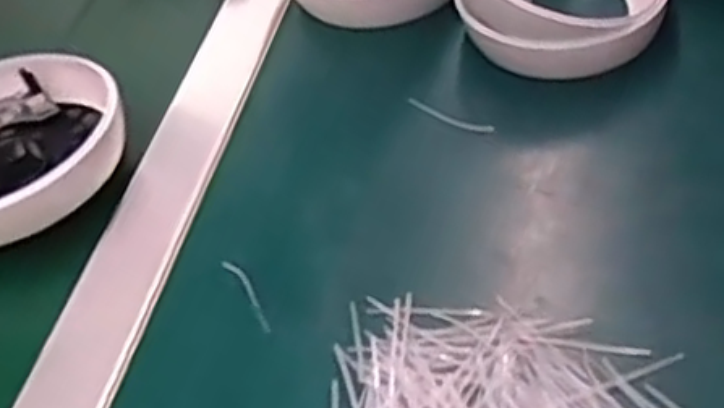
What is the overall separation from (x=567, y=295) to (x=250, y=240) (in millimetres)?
152

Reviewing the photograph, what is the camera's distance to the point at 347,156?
0.50m

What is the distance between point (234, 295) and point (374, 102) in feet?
0.44

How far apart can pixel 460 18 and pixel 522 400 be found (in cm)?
24.1

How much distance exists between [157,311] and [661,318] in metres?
0.21

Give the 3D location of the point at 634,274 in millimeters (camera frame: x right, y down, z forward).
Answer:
(115, 30, 408)

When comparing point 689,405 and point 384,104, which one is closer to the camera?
point 689,405

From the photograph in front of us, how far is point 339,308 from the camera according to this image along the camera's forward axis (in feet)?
1.43

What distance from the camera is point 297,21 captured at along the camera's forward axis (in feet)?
1.94

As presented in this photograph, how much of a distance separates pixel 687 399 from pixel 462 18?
25.0 cm

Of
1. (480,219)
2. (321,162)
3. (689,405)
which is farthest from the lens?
(321,162)

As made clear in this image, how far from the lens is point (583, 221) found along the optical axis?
0.44 meters

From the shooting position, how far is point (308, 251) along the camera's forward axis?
0.47 m

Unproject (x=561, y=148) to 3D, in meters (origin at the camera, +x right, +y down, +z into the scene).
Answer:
(0.098, -0.027, 0.478)

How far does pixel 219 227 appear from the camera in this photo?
48.2 cm

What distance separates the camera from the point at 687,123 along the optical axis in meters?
0.46

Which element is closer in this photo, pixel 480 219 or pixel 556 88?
pixel 480 219

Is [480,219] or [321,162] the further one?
[321,162]

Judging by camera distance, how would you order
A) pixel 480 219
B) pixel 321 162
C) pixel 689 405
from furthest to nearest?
pixel 321 162
pixel 480 219
pixel 689 405

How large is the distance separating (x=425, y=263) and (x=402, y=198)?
0.149 ft

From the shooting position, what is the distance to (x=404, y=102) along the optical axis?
524 millimetres

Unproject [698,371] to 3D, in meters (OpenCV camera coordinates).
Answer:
(0.129, 0.065, 0.369)

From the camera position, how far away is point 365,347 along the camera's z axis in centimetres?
41.5
